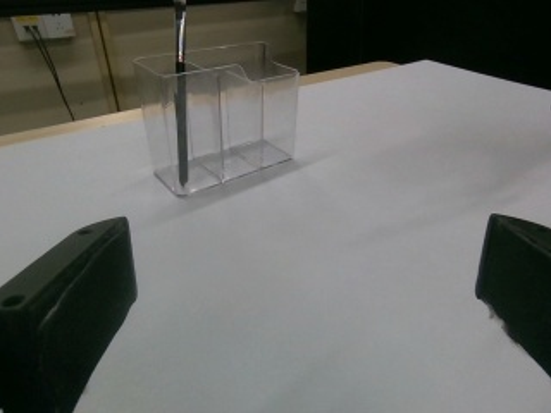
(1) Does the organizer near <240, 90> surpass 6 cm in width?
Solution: Yes.
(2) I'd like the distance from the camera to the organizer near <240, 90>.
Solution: 29.3 cm.
